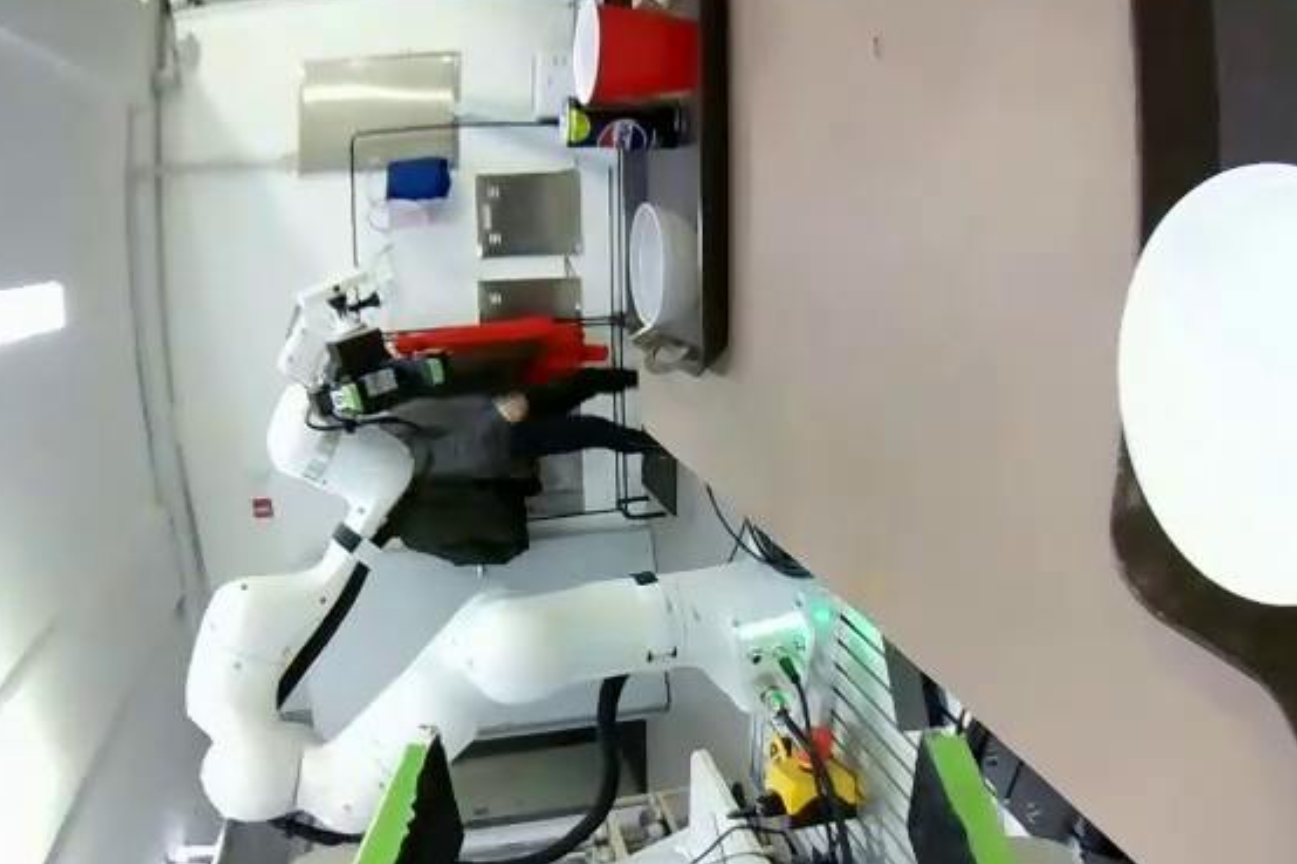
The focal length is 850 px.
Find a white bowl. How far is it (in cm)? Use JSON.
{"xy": [663, 237], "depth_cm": 71.8}
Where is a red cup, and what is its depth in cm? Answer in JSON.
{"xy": [630, 52], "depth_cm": 63.8}
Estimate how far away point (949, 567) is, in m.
0.44
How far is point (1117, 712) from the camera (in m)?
0.31
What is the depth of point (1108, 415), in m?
0.31
